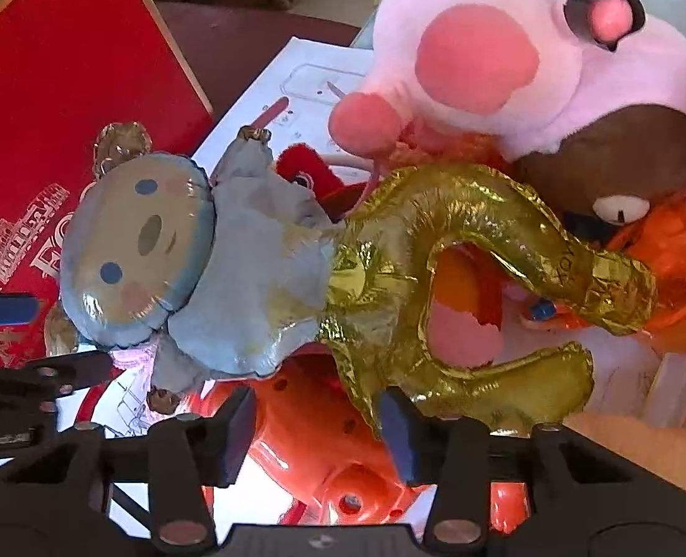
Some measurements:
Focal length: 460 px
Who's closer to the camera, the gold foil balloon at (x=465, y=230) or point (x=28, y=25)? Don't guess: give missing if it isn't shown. The gold foil balloon at (x=465, y=230)
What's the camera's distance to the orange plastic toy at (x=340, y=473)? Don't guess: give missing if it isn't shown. 0.17 m
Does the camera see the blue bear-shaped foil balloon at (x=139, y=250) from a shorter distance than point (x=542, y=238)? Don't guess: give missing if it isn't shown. No
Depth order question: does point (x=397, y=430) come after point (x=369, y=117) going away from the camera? No
